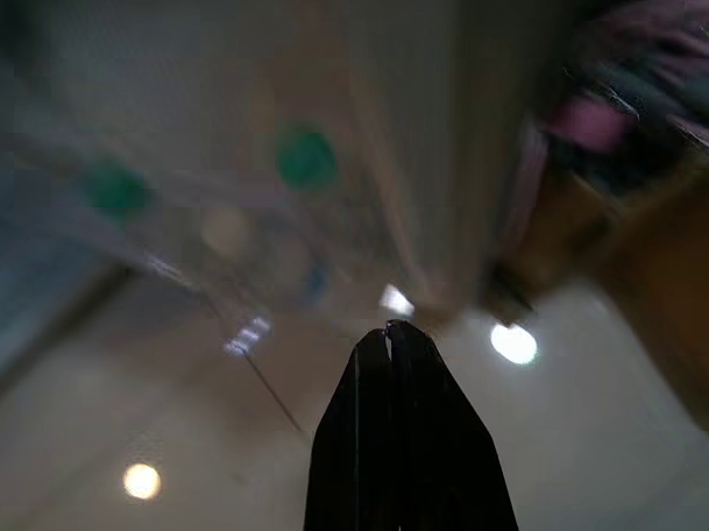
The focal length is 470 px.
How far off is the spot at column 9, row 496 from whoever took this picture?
Around 81.5 cm.
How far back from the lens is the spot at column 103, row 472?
Around 79.9 cm.
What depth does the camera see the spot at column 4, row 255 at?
Around 73.1 cm.
